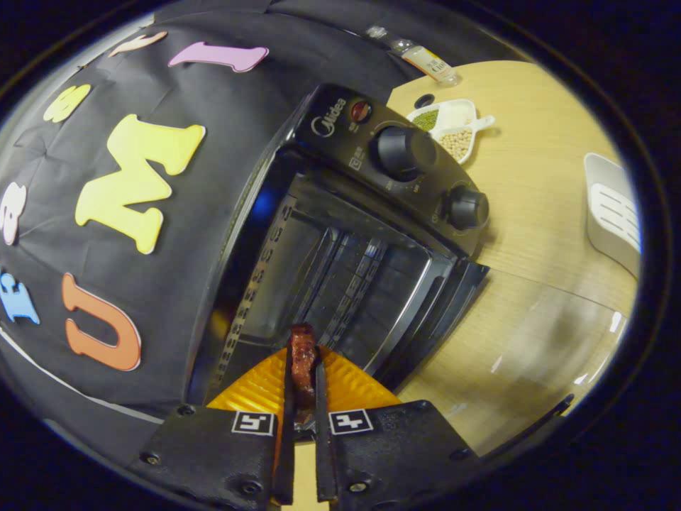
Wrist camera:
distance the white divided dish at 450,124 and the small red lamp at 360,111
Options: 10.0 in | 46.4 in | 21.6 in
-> 10.0 in
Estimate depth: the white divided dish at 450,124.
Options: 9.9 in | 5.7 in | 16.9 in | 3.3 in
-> 9.9 in
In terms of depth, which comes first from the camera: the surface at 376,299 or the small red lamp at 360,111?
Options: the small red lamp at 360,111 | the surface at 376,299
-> the small red lamp at 360,111
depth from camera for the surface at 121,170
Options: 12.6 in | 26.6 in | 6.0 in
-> 12.6 in
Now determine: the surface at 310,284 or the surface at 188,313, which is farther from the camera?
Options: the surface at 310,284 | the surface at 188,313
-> the surface at 188,313
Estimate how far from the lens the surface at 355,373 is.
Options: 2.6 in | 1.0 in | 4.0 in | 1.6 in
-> 4.0 in
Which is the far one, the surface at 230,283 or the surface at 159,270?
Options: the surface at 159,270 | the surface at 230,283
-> the surface at 159,270
